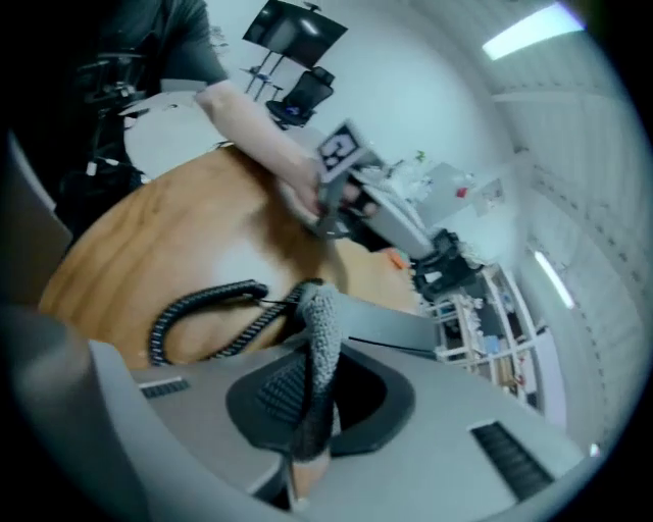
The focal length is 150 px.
From the viewpoint of this photo, the cloth at column 321, row 342 is 8.4 cm away.
The camera sees the surface at column 256, row 180 at a depth of 20.1 cm.
Between the surface at column 442, row 181 and the surface at column 229, row 251, the one that comes first in depth is the surface at column 229, row 251.
Checking the surface at column 280, row 276 against the surface at column 332, row 352, the one with less depth is the surface at column 332, row 352.
The surface at column 282, row 168 has a depth from the camera of 19.9 cm.
